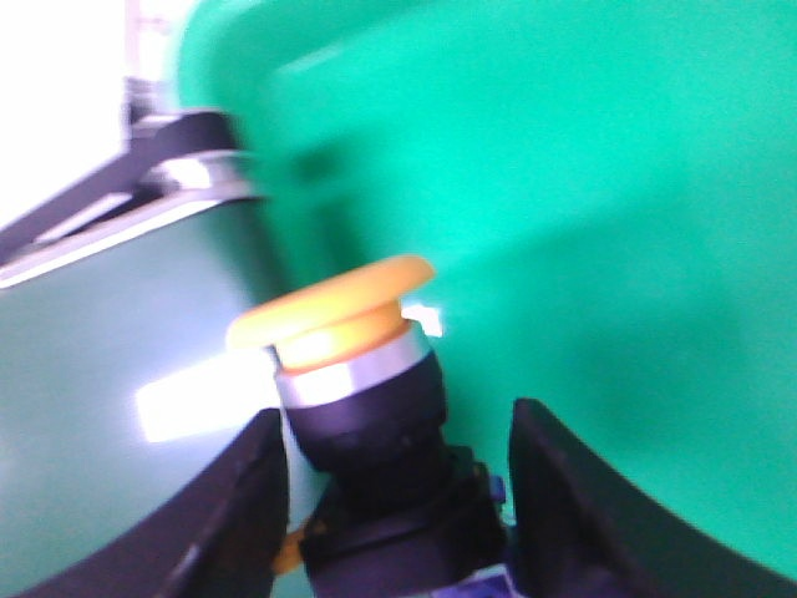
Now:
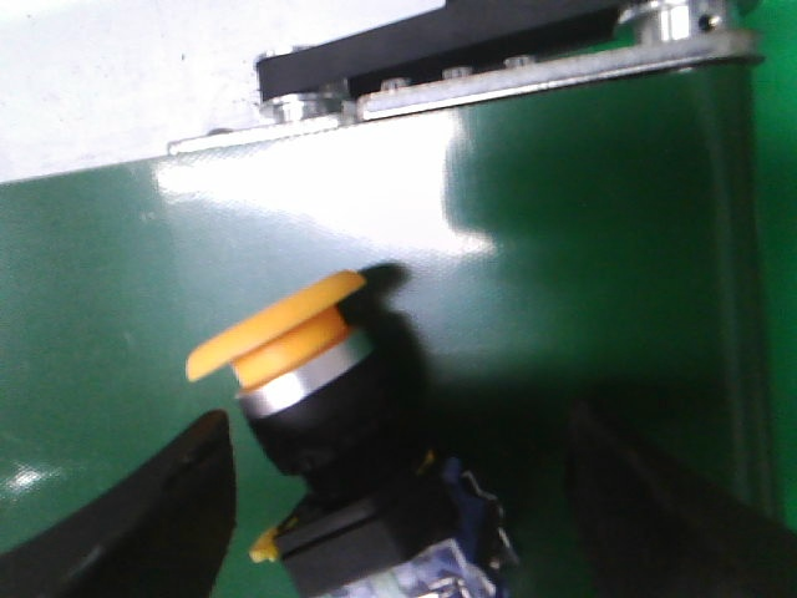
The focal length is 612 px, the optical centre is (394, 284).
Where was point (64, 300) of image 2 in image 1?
out of view
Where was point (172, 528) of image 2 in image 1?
on the gripper
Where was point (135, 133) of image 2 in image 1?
out of view
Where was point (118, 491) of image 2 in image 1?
on the gripper
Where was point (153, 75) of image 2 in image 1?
out of view
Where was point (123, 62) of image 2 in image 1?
out of view
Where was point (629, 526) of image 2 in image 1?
on the gripper
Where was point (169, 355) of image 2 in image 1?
out of view
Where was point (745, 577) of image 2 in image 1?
on the gripper
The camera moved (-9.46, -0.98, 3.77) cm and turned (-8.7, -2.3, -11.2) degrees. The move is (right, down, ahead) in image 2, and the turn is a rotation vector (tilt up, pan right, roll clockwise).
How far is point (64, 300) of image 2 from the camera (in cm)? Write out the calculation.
Same point in image 1: out of view, so can't triangulate
Depth by eye ≈ 15.8 cm
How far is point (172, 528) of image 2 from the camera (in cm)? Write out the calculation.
Same point in image 1: it moves with the camera, so can't triangulate
Depth by eye ≈ 8.8 cm
